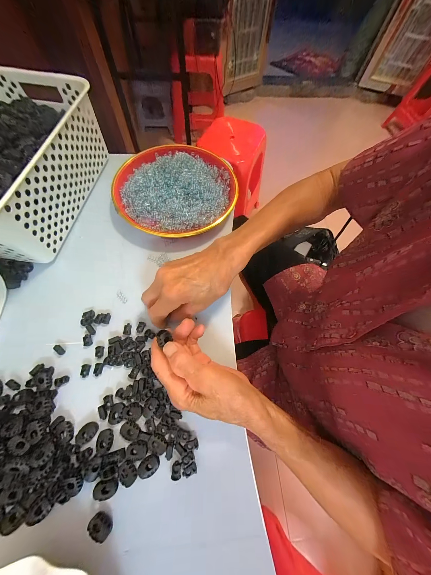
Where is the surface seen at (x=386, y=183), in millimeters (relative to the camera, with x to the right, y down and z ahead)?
(191, -116, 220)

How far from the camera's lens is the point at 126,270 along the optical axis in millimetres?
321

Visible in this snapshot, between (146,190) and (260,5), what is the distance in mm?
1898

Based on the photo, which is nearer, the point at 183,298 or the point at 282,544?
the point at 183,298

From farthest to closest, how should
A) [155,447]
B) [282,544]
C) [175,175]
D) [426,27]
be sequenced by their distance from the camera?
[426,27], [282,544], [175,175], [155,447]

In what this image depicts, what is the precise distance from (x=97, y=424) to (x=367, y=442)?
0.292 meters

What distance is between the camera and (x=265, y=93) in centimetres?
203.4

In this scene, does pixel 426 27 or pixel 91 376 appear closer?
pixel 91 376

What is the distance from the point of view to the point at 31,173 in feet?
0.817

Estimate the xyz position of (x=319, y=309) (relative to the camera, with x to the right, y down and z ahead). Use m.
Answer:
(0.157, 0.033, 0.296)

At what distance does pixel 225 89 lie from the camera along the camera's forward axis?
64.59 inches

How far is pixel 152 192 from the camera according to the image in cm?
34.9

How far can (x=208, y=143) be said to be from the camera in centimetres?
89.1

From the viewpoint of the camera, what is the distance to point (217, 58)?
1265mm

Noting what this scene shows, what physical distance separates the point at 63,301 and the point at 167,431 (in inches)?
9.28

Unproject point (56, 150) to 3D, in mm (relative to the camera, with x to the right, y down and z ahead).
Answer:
(-226, -195, 281)

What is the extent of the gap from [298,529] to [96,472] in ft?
3.229

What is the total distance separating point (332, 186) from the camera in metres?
0.276

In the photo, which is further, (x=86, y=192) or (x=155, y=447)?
(x=86, y=192)

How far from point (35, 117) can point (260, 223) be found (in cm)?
41.5

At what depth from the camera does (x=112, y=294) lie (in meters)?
0.302

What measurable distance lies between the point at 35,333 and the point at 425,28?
2.868 metres

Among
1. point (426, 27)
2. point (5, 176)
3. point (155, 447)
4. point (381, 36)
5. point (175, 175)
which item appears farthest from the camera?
point (381, 36)
